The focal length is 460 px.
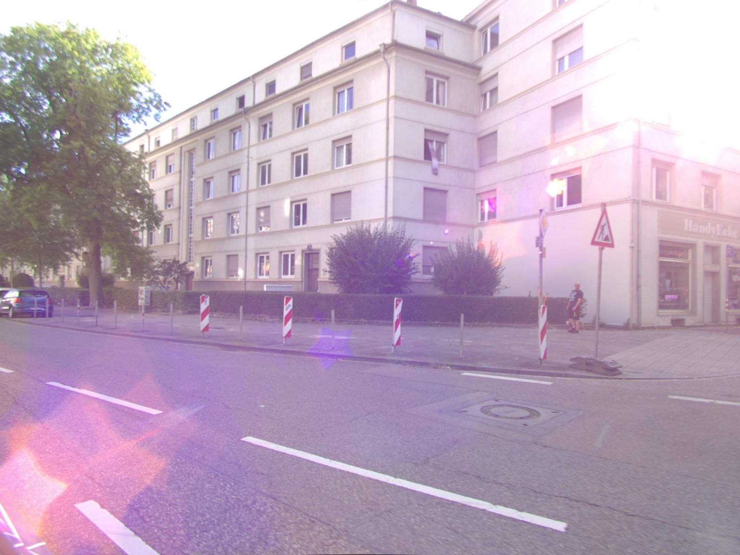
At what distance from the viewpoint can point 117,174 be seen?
25328 mm

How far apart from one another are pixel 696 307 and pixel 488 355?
581 inches

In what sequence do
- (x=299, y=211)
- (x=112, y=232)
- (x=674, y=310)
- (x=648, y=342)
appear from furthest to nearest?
(x=299, y=211), (x=112, y=232), (x=674, y=310), (x=648, y=342)

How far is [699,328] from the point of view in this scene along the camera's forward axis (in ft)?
61.8

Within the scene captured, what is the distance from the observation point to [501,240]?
23.6 meters

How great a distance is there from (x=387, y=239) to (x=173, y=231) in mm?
26665

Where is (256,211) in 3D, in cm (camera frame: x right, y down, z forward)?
(-768, -435, 3123)

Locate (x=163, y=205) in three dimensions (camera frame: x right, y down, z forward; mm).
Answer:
(-18293, -6222, 40734)

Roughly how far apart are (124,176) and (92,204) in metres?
6.45

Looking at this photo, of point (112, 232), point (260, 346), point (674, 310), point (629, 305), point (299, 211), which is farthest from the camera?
point (299, 211)

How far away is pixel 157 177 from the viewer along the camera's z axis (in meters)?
41.8

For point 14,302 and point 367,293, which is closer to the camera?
point 367,293

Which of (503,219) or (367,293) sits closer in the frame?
(367,293)

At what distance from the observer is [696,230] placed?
19.5 meters

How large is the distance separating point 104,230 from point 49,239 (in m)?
14.9

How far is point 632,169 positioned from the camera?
1763 centimetres

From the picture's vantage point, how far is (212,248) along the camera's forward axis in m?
34.8

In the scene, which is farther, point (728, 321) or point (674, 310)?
point (728, 321)

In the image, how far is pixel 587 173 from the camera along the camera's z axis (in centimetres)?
1933

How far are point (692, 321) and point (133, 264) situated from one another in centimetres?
2975

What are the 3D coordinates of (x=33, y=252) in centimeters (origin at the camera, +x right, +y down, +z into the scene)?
(-2689, -194, 3649)

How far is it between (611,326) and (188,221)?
32.6 meters

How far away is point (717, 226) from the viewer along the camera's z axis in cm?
2029
